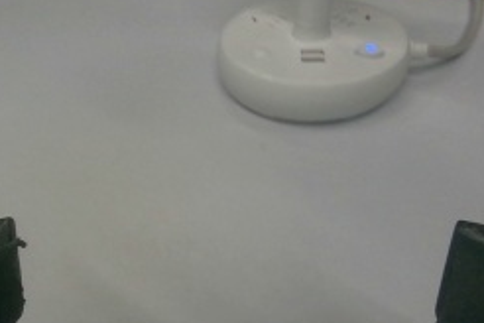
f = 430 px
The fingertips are 75 mm off the tabletop.
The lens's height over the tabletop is 164 mm.
